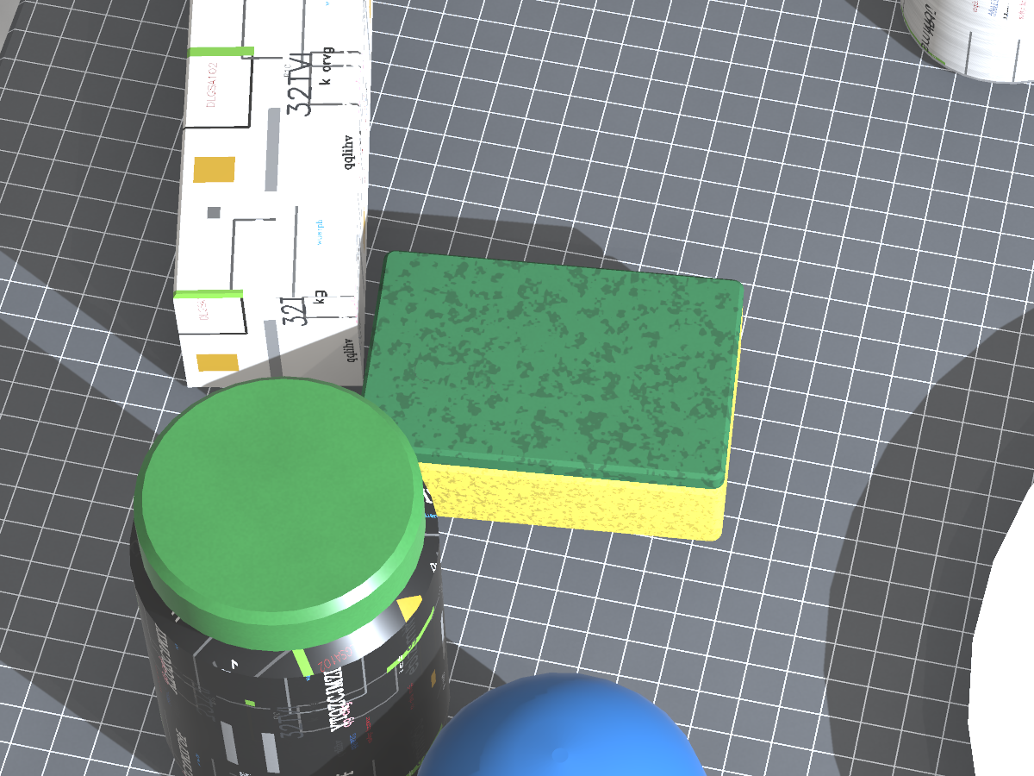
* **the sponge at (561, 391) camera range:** 91 cm
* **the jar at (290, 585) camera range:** 80 cm
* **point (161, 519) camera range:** 81 cm
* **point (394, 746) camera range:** 86 cm
